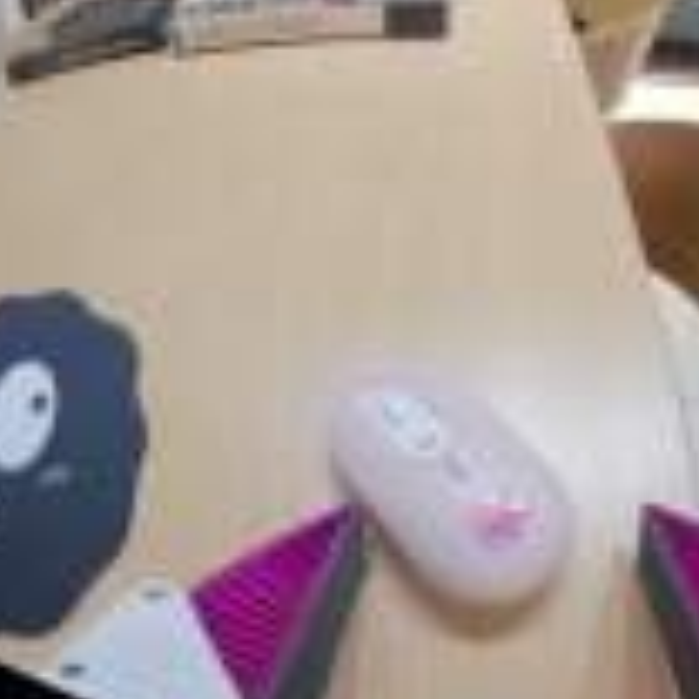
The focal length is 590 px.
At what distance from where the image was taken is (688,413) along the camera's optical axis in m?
1.029

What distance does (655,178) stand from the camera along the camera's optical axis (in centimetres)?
41.5

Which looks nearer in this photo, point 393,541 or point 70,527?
point 393,541

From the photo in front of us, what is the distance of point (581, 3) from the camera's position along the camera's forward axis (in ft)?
2.660

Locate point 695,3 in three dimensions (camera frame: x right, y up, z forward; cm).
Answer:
(127.2, 134.0, 168.6)

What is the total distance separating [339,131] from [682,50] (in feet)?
7.138

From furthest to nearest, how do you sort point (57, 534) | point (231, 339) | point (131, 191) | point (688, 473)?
point (131, 191), point (231, 339), point (57, 534), point (688, 473)

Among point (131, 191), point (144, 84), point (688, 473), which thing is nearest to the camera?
point (688, 473)

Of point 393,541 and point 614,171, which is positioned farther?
point 614,171

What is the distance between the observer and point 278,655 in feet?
0.328

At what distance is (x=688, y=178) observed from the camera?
1.301 ft

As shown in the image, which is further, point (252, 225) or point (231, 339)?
point (252, 225)

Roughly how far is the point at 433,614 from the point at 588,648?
56mm

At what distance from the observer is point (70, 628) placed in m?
0.205

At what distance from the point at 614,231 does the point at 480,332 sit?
0.332ft

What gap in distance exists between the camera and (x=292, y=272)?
30.3 cm

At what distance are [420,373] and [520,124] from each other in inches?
8.73

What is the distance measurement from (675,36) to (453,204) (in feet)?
7.362

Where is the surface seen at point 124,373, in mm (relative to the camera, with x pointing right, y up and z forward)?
(-113, -14, 276)

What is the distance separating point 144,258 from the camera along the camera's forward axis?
1.076 ft

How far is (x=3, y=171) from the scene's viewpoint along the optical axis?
17.22 inches

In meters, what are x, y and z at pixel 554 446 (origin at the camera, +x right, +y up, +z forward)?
(0.080, -0.040, 0.223)

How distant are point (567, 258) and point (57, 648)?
1.014 feet
